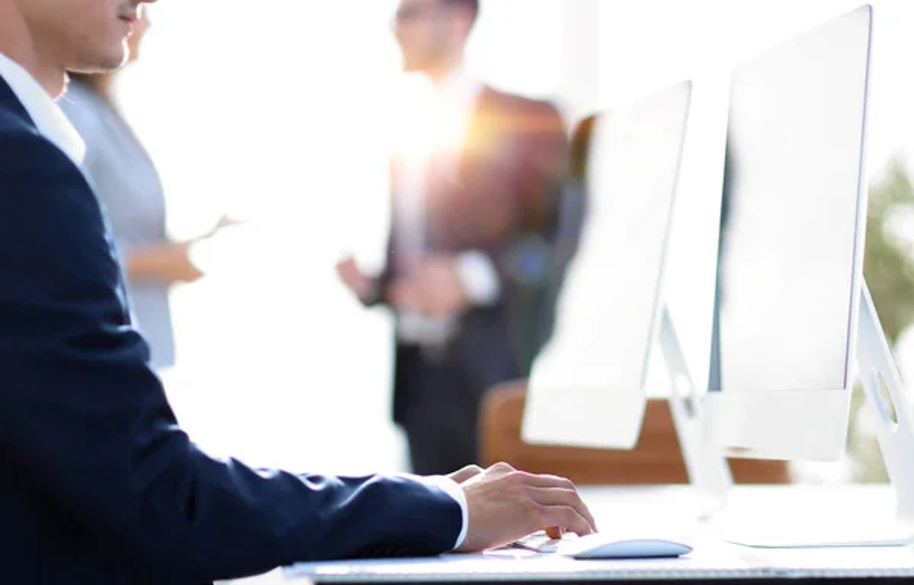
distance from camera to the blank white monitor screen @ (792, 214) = 2.31 m
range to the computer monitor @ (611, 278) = 2.64 m
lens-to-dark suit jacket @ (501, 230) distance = 4.01 m
